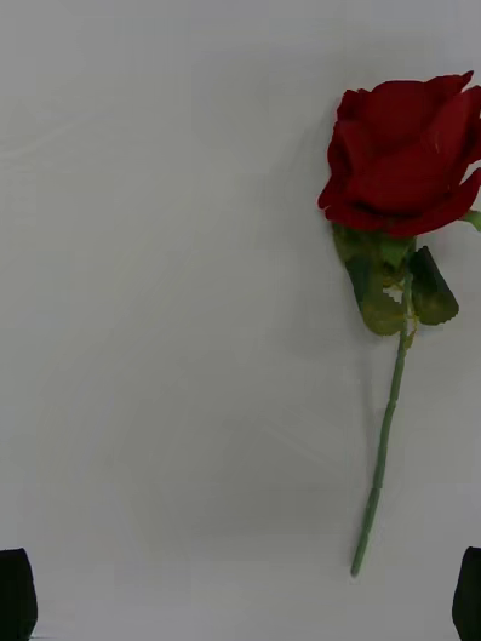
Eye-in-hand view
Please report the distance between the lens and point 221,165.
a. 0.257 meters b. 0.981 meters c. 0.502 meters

a

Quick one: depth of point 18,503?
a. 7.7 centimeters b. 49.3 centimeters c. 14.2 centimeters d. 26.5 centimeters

d

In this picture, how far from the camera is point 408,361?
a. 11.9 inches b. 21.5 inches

a

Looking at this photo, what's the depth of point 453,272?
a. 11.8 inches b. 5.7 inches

a

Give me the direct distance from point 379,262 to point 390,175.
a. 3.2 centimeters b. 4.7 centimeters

b

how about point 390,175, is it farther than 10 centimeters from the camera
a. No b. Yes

b

